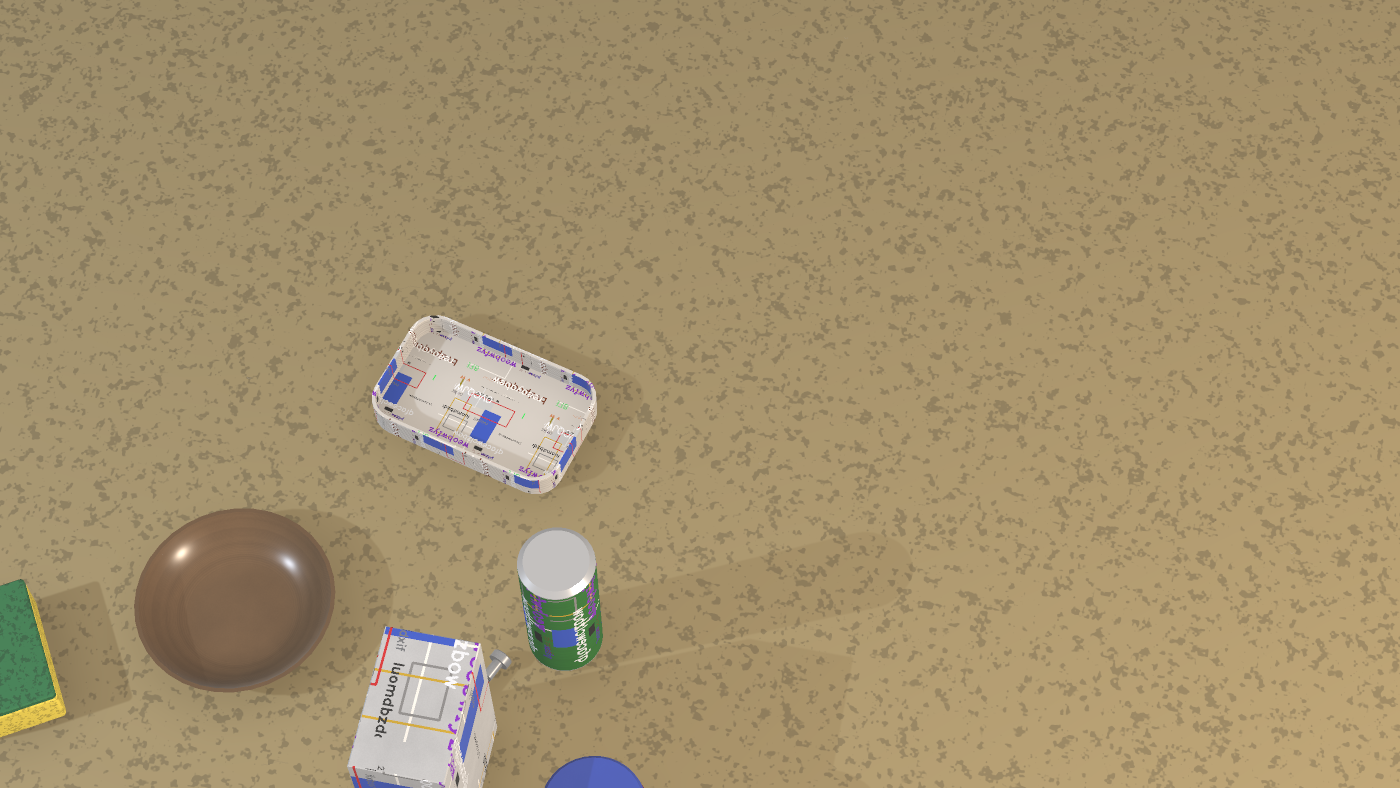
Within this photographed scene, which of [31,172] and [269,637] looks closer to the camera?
[269,637]

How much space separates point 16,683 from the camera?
1.820 meters

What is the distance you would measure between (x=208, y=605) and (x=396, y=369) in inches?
8.96

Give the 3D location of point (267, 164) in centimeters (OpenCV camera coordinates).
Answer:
(-34.1, -18.1, 206.9)

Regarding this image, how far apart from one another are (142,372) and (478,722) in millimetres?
423

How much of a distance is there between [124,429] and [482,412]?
10.51 inches

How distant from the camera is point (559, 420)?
6.420ft

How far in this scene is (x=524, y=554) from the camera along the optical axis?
1761 millimetres

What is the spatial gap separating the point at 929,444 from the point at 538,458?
290mm

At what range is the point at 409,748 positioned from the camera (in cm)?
167.7

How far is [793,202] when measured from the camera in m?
2.050

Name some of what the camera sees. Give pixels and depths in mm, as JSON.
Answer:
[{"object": "tray", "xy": [485, 404], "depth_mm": 1963}, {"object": "bowl", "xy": [234, 600], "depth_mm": 1888}]

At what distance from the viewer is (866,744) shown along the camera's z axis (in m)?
1.838

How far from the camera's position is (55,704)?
1829 mm

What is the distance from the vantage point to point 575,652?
72.24 inches

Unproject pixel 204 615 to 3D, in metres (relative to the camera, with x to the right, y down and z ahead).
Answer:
(-0.355, 0.159, 1.882)

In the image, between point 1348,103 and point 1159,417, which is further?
point 1348,103
